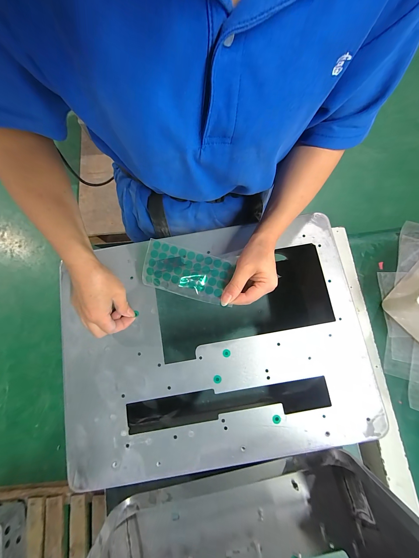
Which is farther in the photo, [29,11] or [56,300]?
[56,300]

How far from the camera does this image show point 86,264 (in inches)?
10.50

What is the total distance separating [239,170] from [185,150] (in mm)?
67

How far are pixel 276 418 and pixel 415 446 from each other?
13.54 inches

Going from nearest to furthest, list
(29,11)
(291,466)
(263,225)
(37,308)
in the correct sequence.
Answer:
(29,11), (263,225), (291,466), (37,308)

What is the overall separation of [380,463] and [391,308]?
29.7 cm

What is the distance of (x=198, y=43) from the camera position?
151mm

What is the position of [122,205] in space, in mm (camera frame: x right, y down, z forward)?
(-171, -145, 418)

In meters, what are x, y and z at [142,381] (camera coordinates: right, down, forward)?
(-0.100, 0.153, 0.316)

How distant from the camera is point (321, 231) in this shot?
0.353 metres

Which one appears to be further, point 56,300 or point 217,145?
point 56,300

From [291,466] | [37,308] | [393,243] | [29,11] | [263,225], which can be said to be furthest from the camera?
[37,308]

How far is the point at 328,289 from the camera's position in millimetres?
337

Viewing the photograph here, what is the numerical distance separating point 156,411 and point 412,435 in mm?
512

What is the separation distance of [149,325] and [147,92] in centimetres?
27.9

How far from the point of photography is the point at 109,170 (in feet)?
3.845

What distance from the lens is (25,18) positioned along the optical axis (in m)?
0.146

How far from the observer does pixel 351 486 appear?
397 mm

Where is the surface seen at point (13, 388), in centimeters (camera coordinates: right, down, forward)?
(-99.1, 55.5, 107.2)

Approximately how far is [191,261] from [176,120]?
161 millimetres

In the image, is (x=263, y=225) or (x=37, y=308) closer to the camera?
(x=263, y=225)

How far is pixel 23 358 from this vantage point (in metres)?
1.106

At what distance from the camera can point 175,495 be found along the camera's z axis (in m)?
0.377
